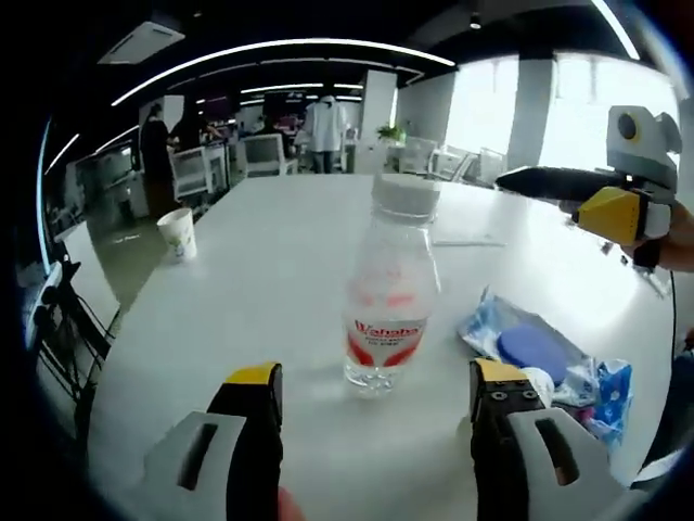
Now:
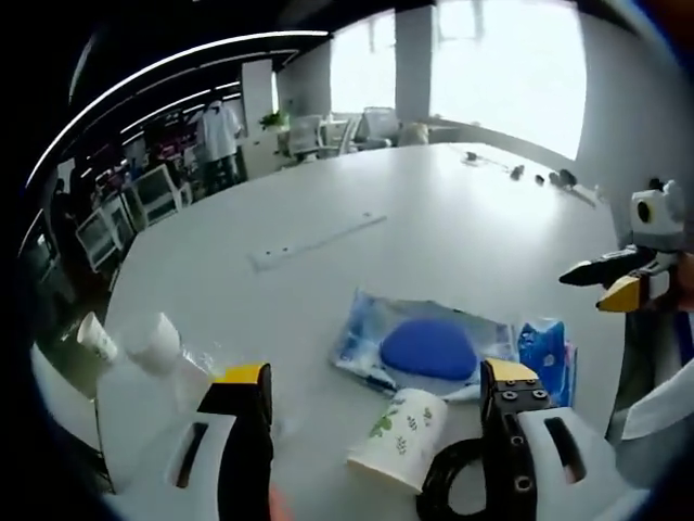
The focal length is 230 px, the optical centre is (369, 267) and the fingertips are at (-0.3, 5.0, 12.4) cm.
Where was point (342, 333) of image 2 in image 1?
[471, 314]
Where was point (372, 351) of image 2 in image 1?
[492, 338]
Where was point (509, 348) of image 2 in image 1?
[590, 373]
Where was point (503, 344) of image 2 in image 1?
[585, 369]
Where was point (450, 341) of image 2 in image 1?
[549, 352]
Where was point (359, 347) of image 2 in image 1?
[482, 331]
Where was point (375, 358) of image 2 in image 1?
[493, 345]
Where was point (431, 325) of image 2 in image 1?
[536, 334]
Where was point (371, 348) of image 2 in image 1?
[491, 336]
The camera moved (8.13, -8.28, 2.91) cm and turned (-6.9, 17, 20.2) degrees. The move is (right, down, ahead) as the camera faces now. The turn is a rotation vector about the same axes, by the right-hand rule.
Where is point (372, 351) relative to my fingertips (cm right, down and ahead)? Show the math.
In image 1: (492, 338)
Lens distortion: significant, but it mostly cancels in the depth
Without the rotation = (492, 338) rotated by (6.9, -17, -20.2) degrees = (424, 273)
Disparity in y = 273 - 351 = -78 px
Pixels from centre = 273 - 267 = 6 px
Depth = (focal length * move down - pixels from centre * move ahead) / disparity = (230 * (-8.28) - 6 * 2.91) / (-78) = (-1904.4 - 17.46) / (-78) = -1921.86 / (-78) = 24.6 cm
Right of the camera: about 0.4 cm
Down from the camera: about 9.3 cm
From the fingertips = (right, down, depth) - fingertips = (0.4, 9.3, 24.6) - (-0.3, 5.0, 12.4) = (0.7, 4.3, 12.2) cm
Between the fingers? no
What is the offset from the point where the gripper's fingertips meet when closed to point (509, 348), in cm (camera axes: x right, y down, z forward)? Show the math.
In image 1: (590, 373)
Lens distortion: too large to triangulate
Depth: about 22.6 cm
Right of the camera: about 16.7 cm
Down from the camera: about 9.7 cm
From the fingertips = (right, down, depth) - fingertips = (16.7, 9.7, 22.6) - (-0.3, 5.0, 12.4) = (17.0, 4.7, 10.2) cm
Between the fingers? no
